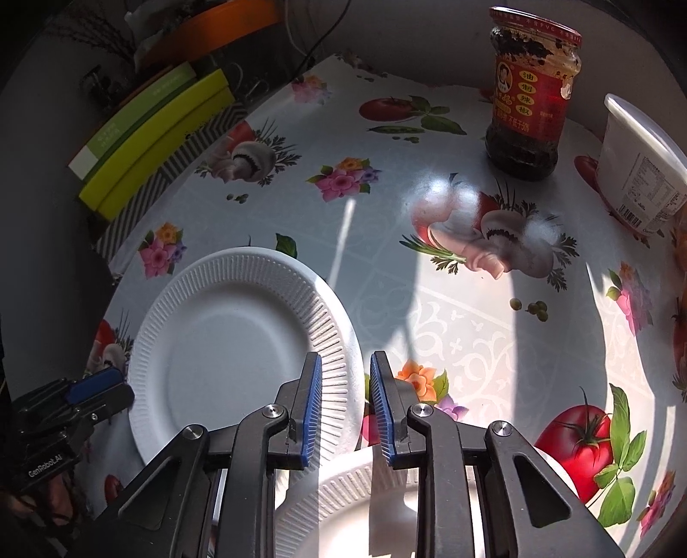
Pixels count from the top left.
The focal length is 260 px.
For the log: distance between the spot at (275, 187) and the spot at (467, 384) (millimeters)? About 211 mm, straight-line.
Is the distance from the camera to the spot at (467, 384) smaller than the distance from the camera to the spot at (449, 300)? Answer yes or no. yes
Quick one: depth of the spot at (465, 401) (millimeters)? About 112 mm from the camera.
